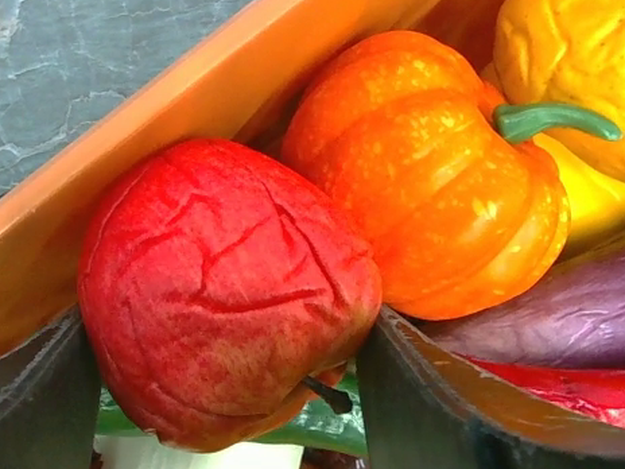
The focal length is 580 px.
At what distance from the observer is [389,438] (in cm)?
11.5

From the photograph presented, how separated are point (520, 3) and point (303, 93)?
0.063m

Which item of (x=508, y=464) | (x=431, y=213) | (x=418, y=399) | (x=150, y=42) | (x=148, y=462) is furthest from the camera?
(x=150, y=42)

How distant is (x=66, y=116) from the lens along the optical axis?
0.270 meters

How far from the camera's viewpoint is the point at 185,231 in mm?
110

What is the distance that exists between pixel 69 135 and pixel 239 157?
7.20 inches

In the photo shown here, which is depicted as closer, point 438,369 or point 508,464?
point 508,464

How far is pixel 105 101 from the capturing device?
27.3cm

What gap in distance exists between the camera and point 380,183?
0.139m

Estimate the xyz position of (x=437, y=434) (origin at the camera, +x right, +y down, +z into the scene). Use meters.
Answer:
(0.018, 0.030, 0.089)

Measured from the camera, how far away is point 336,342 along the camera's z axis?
0.116 meters

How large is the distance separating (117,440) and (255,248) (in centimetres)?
9.7

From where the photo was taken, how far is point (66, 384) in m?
0.103

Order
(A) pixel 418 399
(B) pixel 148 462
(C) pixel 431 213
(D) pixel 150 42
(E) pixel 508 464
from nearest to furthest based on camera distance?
1. (E) pixel 508 464
2. (A) pixel 418 399
3. (C) pixel 431 213
4. (B) pixel 148 462
5. (D) pixel 150 42

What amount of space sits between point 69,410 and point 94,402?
0.020 m

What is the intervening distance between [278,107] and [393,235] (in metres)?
0.047

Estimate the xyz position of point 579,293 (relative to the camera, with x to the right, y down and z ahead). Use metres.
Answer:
(0.075, 0.017, 0.174)

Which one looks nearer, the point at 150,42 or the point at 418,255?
the point at 418,255

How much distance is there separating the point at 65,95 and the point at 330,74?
0.577ft

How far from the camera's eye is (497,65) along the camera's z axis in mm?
176

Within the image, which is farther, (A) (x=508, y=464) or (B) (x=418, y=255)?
(B) (x=418, y=255)

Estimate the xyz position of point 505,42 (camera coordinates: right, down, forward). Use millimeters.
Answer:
(53, -53, 169)

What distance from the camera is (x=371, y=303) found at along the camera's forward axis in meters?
0.122
